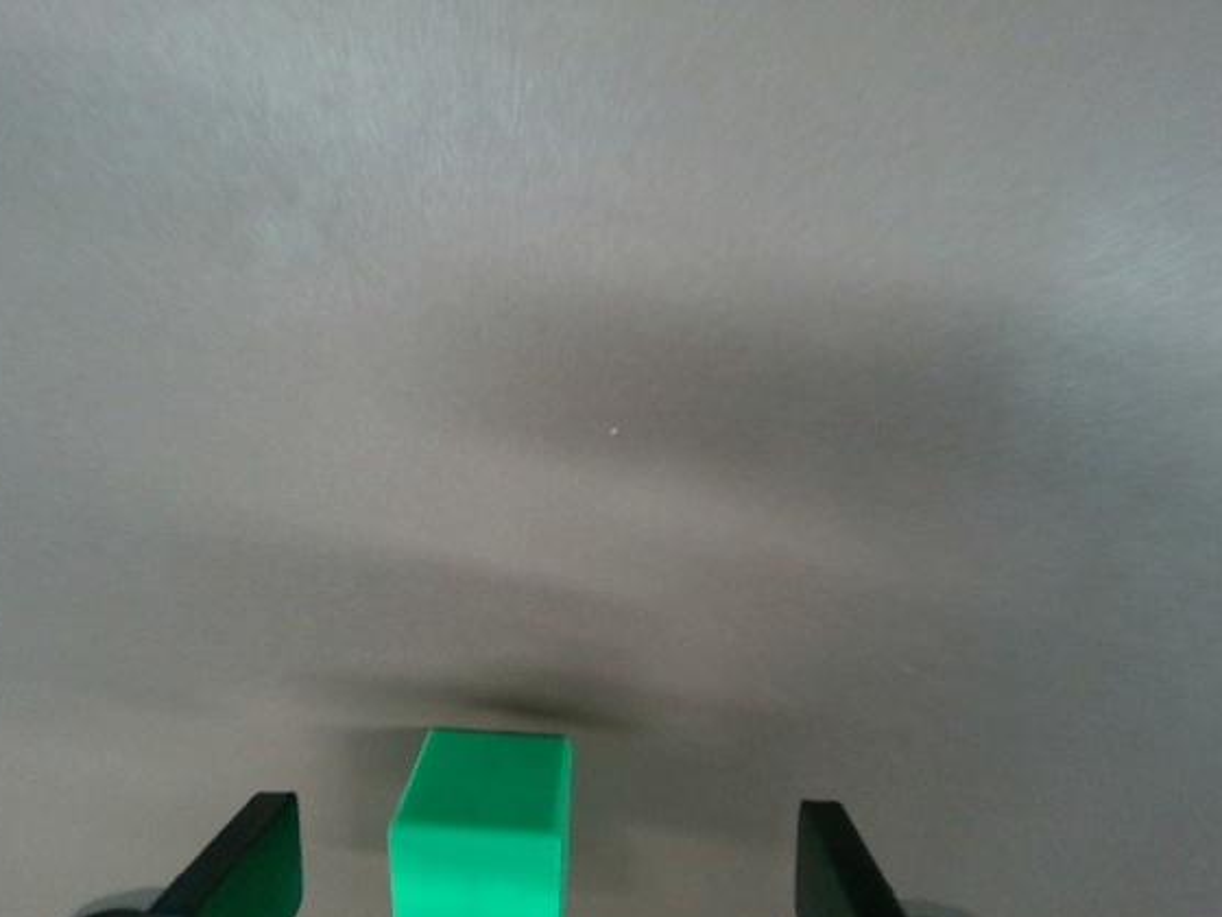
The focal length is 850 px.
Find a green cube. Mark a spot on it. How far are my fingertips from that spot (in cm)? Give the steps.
Where the fingertips would meet: at (549, 853), depth ≈ 16.4 cm
Green cube: at (478, 878), depth ≈ 16.7 cm
Forward = object depth - fingertip depth = 16.7 - 16.4 = 0.3 cm
Right of the fingertips ≈ -1.4 cm
Down from the fingertips ≈ 0.6 cm
Total distance = √(forward² + right² + down²) = √(0.3² + (-1.4)² + 0.6²) = 1.6 cm
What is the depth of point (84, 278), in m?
0.170
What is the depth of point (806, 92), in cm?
15.3
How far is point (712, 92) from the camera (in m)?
0.153
